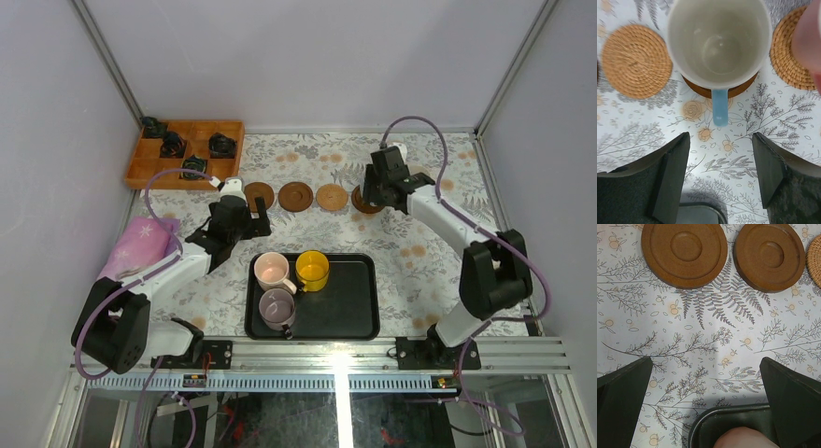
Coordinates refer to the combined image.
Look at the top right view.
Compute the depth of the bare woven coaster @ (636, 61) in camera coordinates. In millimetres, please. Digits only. 257
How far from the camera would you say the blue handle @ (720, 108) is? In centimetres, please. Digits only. 15.4
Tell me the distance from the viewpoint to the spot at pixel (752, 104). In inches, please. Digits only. 9.9
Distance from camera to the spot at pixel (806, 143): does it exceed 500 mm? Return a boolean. False
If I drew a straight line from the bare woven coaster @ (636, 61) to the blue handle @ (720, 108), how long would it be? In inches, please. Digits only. 6.5
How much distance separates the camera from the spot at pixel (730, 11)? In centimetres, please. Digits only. 16.9
